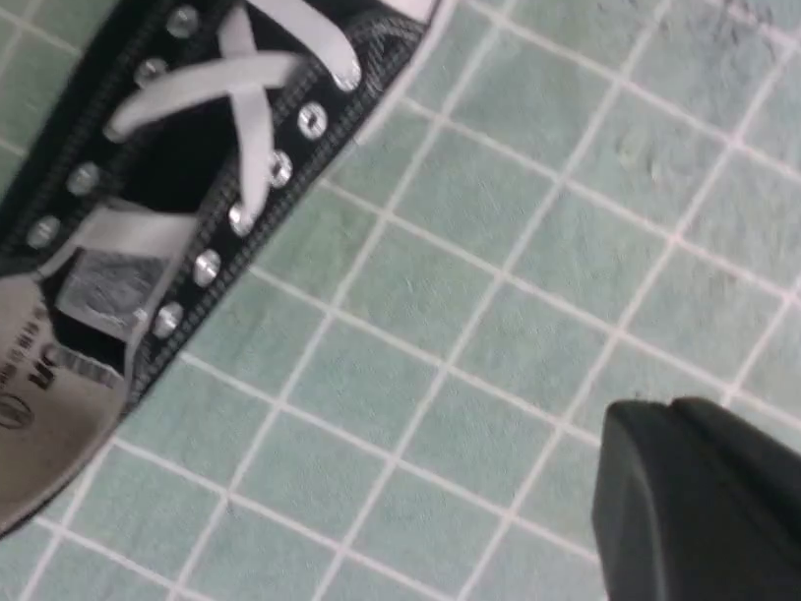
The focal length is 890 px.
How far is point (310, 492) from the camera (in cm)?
32.4
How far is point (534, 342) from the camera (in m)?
0.317
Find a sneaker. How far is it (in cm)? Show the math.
Pixel: (261, 46)
Endpoints: (45, 127), (233, 282)
Size in pixels = sqrt((233 - 45)^2 + (282 - 127)^2) = 244 px
True size ≈ 7.3 cm
Depth = focal length * true size / size in pixels = 890 * 7.3 / 244 = 26.6 cm
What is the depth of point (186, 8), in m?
0.255
